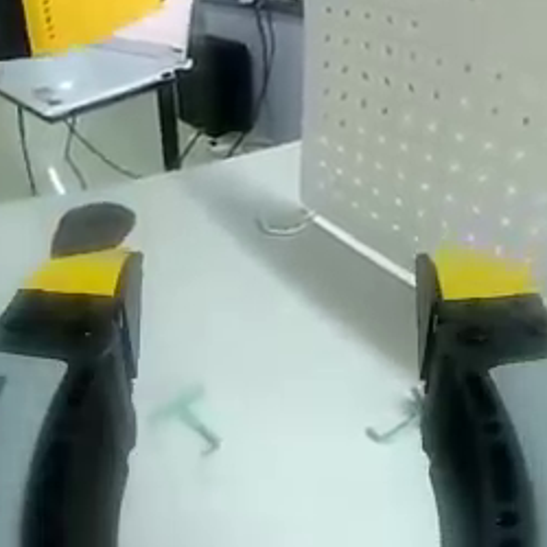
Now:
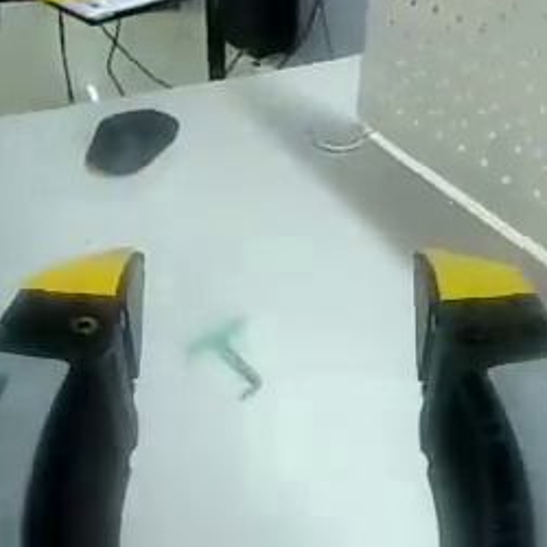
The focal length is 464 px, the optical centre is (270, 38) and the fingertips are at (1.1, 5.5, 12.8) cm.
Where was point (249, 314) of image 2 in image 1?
[209, 383]
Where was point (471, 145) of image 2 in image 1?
[404, 224]
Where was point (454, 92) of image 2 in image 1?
[387, 174]
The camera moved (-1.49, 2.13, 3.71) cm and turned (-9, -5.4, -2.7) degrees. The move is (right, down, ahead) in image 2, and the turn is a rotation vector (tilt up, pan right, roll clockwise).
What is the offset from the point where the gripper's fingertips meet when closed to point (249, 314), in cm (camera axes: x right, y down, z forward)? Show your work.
In image 1: (209, 383)
Lens distortion: too large to triangulate
Depth by eye ≈ 25.1 cm
Right of the camera ≈ -1.3 cm
Down from the camera ≈ 17.1 cm
From the fingertips = (right, down, depth) - fingertips = (-1.3, 17.1, 25.1) - (1.1, 5.5, 12.8) = (-2.4, 11.6, 12.3) cm
Between the fingers? no
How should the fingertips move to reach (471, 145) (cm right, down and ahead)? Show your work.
In image 1: (404, 224)
Lens distortion: too large to triangulate
Depth by eye ≈ 34.0 cm
Right of the camera ≈ 16.0 cm
Down from the camera ≈ 8.5 cm
From the fingertips = (right, down, depth) - fingertips = (16.0, 8.5, 34.0) - (1.1, 5.5, 12.8) = (14.9, 3.0, 21.2) cm
Between the fingers? no
